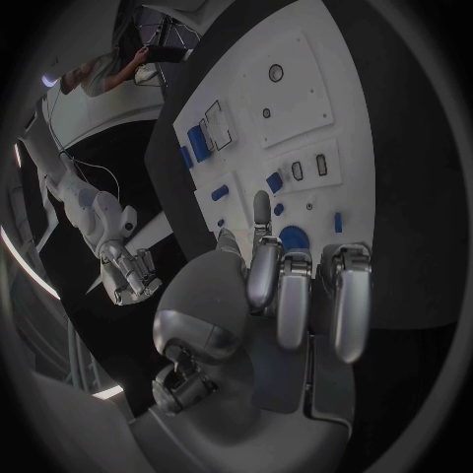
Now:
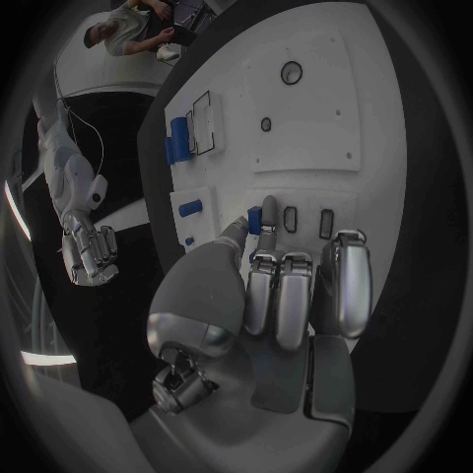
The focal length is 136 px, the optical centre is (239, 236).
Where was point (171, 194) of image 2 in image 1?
[196, 192]
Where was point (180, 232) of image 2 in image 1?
[210, 220]
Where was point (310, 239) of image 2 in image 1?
[314, 179]
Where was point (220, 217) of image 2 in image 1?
[244, 192]
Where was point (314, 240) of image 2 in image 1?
[316, 179]
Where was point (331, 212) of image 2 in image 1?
[322, 155]
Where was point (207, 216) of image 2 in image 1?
[233, 194]
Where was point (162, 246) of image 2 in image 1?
[189, 247]
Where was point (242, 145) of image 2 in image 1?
[252, 132]
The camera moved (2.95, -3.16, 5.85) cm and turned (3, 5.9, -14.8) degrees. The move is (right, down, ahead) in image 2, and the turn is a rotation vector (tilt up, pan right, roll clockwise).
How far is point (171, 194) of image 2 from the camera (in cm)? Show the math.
In image 1: (196, 192)
Lens distortion: too large to triangulate
Depth by eye ≈ 28.2 cm
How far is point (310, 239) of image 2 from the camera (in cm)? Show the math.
In image 1: (314, 179)
Lens distortion: too large to triangulate
Depth by eye ≈ 12.7 cm
